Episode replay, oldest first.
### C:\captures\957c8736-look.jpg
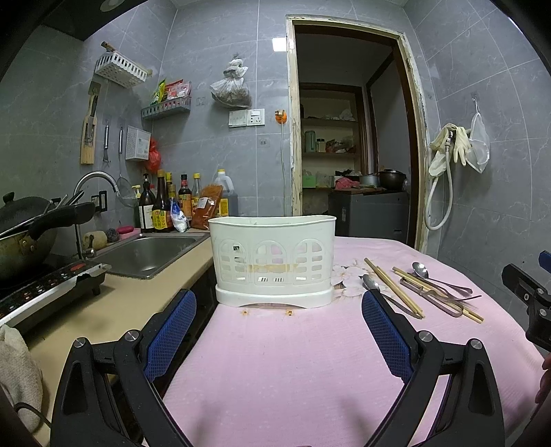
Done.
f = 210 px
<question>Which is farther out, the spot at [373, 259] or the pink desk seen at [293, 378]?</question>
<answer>the spot at [373, 259]</answer>
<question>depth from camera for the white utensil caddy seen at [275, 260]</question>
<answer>0.283 m</answer>
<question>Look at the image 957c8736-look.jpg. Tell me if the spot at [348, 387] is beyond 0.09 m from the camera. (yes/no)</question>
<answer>yes</answer>
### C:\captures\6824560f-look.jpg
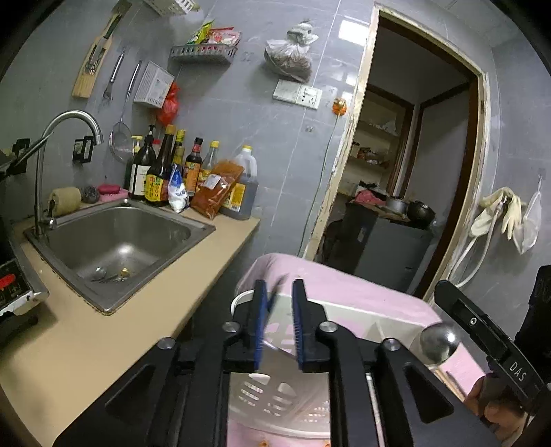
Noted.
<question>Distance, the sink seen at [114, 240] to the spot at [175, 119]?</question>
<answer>0.543 m</answer>
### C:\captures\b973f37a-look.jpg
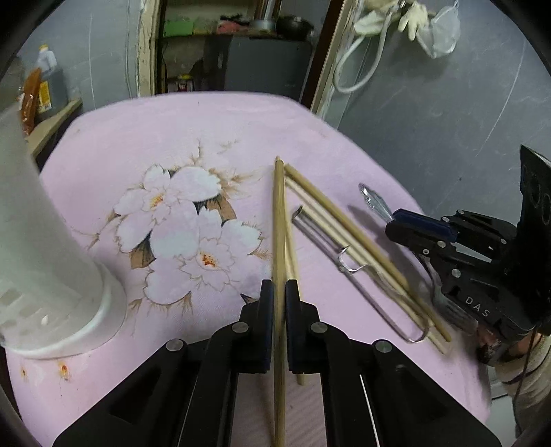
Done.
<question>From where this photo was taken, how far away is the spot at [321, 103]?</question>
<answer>0.802 m</answer>
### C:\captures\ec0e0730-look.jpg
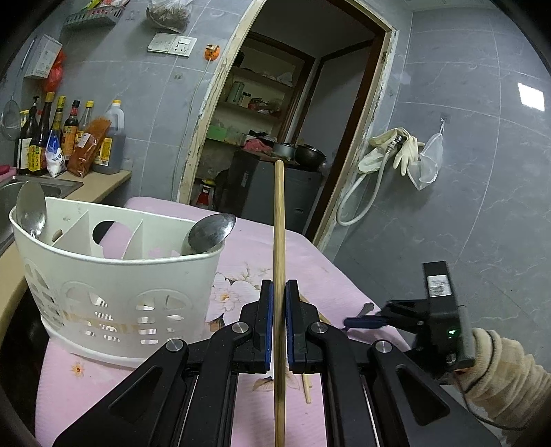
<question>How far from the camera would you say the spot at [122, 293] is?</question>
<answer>0.096 m</answer>
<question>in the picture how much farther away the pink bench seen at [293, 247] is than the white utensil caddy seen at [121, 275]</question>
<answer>0.403 m</answer>
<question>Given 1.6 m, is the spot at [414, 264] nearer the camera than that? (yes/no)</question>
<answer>yes</answer>
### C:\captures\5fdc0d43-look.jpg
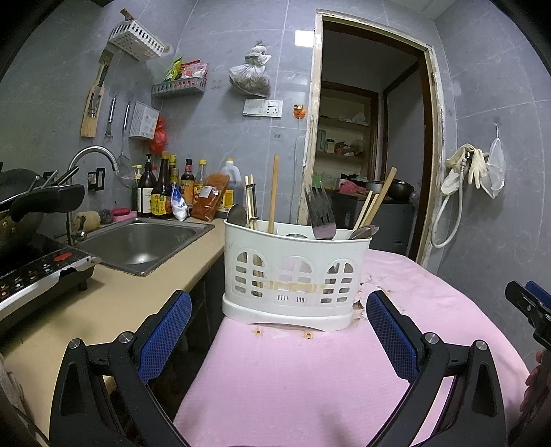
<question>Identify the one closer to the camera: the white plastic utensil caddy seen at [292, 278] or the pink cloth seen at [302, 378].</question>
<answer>the pink cloth</answer>
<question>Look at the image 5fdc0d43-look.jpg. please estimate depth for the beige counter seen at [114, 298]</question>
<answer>0.238 m</answer>
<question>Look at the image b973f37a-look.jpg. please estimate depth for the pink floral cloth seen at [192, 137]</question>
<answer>0.222 m</answer>
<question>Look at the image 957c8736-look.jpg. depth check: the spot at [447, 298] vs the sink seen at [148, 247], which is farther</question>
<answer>the sink seen at [148, 247]</answer>
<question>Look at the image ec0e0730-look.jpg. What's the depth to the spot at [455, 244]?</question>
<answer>0.571 m</answer>
